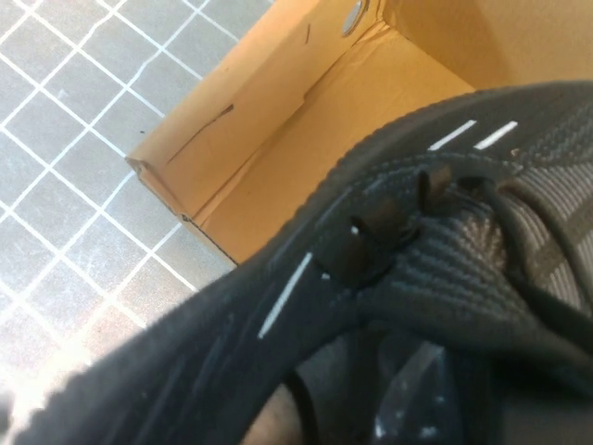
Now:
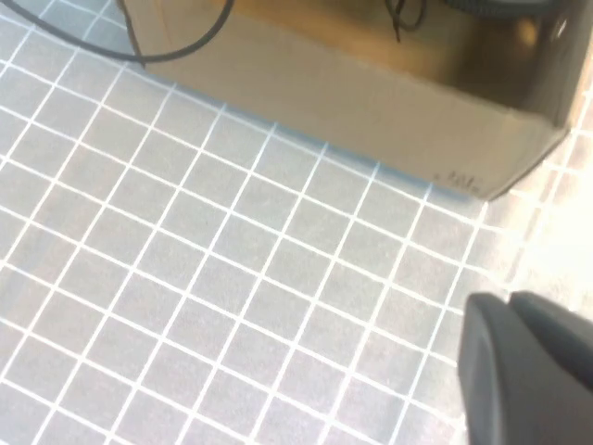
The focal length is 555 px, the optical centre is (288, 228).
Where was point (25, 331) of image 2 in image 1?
out of view
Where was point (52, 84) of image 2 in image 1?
[55, 256]
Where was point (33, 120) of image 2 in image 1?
[20, 303]
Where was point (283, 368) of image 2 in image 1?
out of view
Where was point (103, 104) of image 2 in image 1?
[112, 300]
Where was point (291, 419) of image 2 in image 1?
out of view
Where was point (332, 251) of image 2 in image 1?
out of view
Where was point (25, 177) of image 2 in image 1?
out of view
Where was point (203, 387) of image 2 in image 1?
out of view
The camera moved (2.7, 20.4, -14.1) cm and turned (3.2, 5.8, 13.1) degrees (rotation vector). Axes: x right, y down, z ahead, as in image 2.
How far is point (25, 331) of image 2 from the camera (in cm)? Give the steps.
In image 1: out of view, so can't triangulate
Depth by eye ≈ 43.7 cm
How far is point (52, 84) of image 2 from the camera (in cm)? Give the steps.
In image 1: (55, 256)
Lens distortion: small
Without the rotation = (55, 256) rotated by (-3.2, -5.8, -13.1) degrees = (1, 351)
Disparity in y = 351 − 84 = 267 px
Pixels from centre = 351 − 228 = 123 px
Depth = (focal length × move down − pixels from centre × move ahead) ÷ disparity = (555 × 20.4 − 123 × (-14.1)) ÷ 267 = (11322 − (-1734.3)) ÷ 267 = 13056.3 ÷ 267 = 48.9 cm
